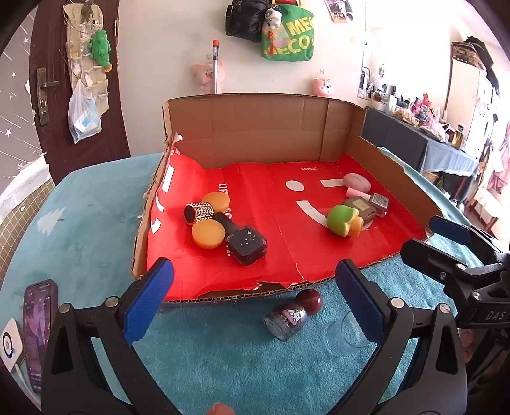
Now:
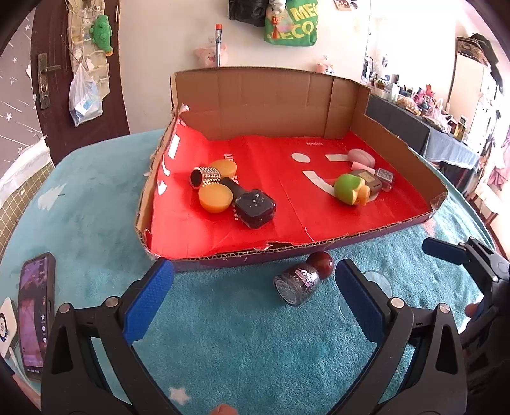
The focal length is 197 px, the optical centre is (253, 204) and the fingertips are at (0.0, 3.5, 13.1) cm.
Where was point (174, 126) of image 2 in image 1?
[167, 157]
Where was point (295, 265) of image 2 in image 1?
[284, 303]
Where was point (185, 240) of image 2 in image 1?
[179, 279]
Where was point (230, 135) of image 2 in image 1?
[224, 162]
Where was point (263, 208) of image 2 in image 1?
[254, 246]
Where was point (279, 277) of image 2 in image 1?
[267, 316]
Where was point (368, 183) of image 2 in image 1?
[362, 212]
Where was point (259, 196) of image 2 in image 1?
[251, 233]
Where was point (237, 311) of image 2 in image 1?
[229, 344]
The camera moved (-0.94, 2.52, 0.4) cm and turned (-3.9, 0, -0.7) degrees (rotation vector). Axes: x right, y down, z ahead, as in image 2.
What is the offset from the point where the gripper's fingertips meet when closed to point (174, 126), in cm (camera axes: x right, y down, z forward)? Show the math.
In image 1: (167, 157)
Lens distortion: too large to triangulate
Depth ≈ 25.0 cm
Right of the camera ≈ -11.3 cm
Down from the camera ≈ -11.1 cm
Offset = (right, down, depth) − fingertips = (-11.3, -11.1, 25.0) − (0.0, 3.5, 13.1) = (-11.3, -14.6, 11.9) cm
Between the fingers? no
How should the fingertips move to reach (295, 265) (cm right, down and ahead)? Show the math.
In image 1: (284, 303)
Lens distortion: too large to triangulate
Depth ≈ 15.0 cm
Right of the camera ≈ 3.4 cm
Down from the camera ≈ 4.9 cm
Offset = (right, down, depth) − fingertips = (3.4, 4.9, 15.0) − (0.0, 3.5, 13.1) = (3.4, 1.4, 1.9) cm
Between the fingers? no
